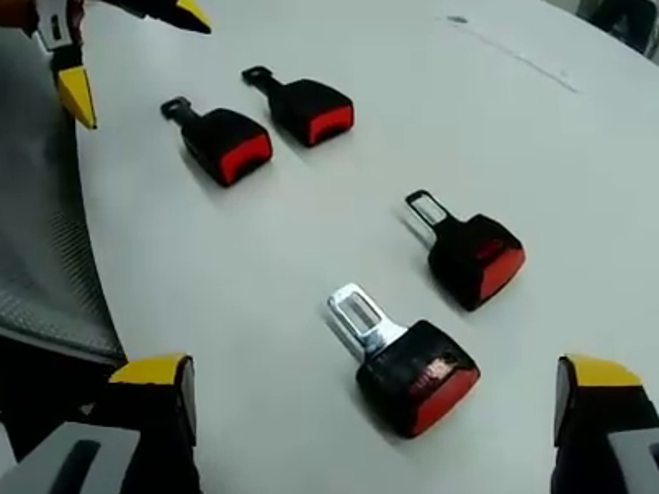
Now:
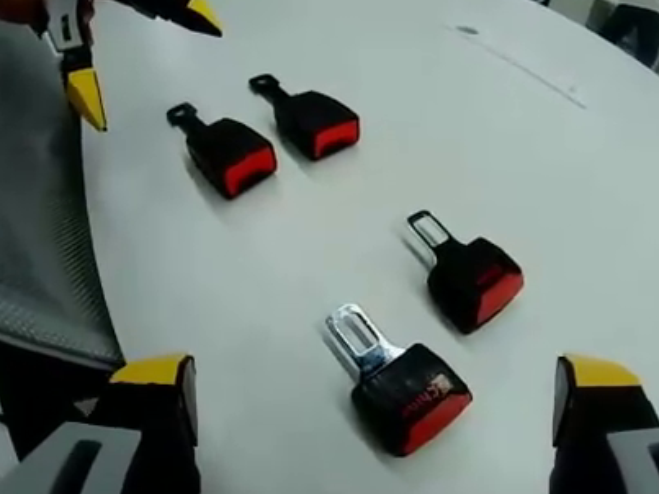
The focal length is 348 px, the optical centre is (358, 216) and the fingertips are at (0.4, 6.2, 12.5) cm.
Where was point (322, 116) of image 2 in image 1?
[316, 103]
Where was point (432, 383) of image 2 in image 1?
[438, 360]
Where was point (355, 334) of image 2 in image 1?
[357, 314]
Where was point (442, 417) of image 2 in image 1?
[450, 396]
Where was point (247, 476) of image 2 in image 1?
[249, 474]
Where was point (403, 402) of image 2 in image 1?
[410, 380]
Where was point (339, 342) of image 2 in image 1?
[341, 323]
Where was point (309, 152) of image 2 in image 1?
[304, 139]
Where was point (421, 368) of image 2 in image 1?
[426, 346]
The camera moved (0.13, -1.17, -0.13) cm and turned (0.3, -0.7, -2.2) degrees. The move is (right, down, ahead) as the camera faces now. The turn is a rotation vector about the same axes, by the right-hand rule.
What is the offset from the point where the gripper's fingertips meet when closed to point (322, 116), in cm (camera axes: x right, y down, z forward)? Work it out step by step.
In image 1: (316, 103)
Lens distortion: too large to triangulate
Depth ≈ 28.6 cm
Right of the camera ≈ -3.1 cm
Down from the camera ≈ -8.5 cm
From the fingertips = (right, down, depth) − fingertips = (-3.1, -8.5, 28.6) − (0.4, 6.2, 12.5) = (-3.5, -14.7, 16.1) cm
Between the fingers? no
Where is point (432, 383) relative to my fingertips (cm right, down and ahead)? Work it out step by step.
In image 1: (438, 360)
Lens distortion: too large to triangulate
Depth ≈ 16.1 cm
Right of the camera ≈ 3.8 cm
Down from the camera ≈ 8.6 cm
From the fingertips = (right, down, depth) − fingertips = (3.8, 8.6, 16.1) − (0.4, 6.2, 12.5) = (3.4, 2.4, 3.6) cm
Between the fingers? no
